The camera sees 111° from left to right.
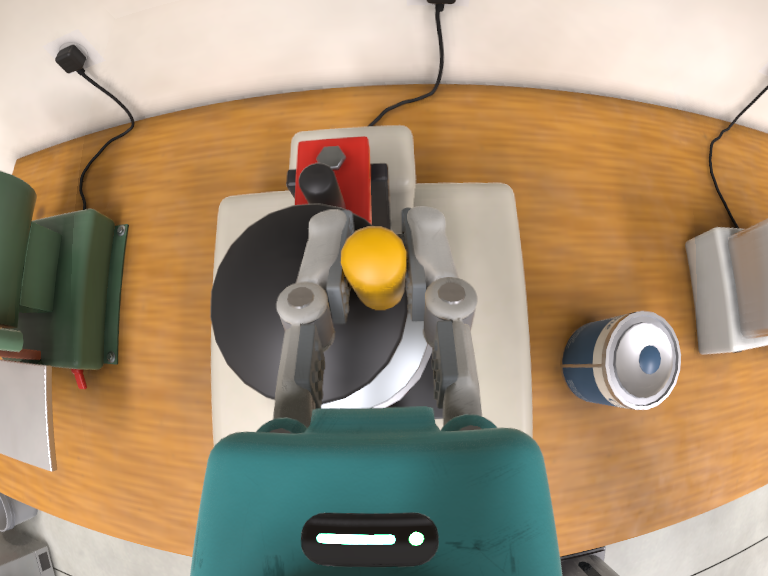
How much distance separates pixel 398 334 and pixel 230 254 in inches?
2.64

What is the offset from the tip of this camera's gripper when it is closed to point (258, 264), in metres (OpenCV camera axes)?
(-0.043, 0.003, 0.017)

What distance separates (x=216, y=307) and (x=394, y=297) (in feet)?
0.217

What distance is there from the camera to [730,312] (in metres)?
0.403

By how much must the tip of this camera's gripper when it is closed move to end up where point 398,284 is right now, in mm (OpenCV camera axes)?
(6, 10, -18)

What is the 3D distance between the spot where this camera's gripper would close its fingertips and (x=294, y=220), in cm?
3.8

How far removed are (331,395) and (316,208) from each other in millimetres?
65

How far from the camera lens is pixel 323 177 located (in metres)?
0.161

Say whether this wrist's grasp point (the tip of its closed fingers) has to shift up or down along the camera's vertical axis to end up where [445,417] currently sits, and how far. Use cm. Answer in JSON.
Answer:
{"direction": "down", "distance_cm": 3.8}

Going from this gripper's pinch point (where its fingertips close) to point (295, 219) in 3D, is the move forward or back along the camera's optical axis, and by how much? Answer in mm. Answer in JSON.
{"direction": "forward", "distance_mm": 19}

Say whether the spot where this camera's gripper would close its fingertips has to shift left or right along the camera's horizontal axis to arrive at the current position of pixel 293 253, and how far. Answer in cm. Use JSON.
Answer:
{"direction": "left", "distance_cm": 3.0}

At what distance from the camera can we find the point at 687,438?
45.1cm

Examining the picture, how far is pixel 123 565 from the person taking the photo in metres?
1.223

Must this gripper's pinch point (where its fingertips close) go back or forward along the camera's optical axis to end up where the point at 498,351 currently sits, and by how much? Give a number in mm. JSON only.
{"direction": "forward", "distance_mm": 261}

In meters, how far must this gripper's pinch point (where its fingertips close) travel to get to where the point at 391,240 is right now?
0.025

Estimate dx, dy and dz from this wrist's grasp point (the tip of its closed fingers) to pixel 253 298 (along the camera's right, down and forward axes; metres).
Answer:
(-0.044, 0.015, 0.015)

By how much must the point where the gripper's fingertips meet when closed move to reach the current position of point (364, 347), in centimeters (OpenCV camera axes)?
(-0.5, 3.1, 1.0)

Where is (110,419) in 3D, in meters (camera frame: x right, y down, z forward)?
(-0.416, 0.200, 0.483)

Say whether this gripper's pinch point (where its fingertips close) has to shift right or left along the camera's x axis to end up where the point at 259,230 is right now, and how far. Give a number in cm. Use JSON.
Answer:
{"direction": "left", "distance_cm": 4.3}

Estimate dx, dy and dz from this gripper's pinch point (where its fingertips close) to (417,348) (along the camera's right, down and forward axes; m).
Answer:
(0.020, 0.045, 0.099)
